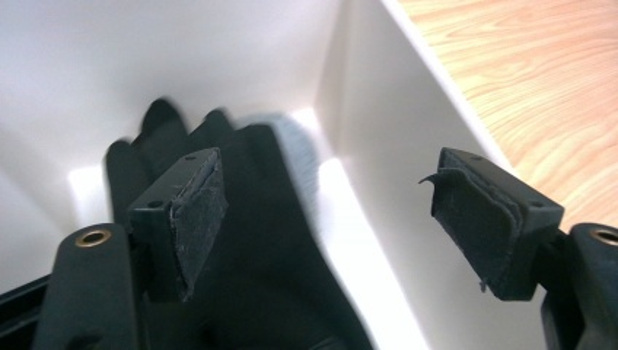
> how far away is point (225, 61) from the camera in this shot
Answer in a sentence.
Point (225, 61) sits 215 mm from the camera.
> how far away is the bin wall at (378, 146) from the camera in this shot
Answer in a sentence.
The bin wall at (378, 146) sits 224 mm from the camera.
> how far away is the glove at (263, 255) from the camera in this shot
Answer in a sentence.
The glove at (263, 255) sits 200 mm from the camera.
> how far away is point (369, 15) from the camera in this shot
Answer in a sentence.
Point (369, 15) sits 186 mm from the camera.
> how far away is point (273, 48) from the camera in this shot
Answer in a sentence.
Point (273, 48) sits 219 mm from the camera.
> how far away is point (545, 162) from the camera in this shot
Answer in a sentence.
Point (545, 162) sits 315 mm from the camera.
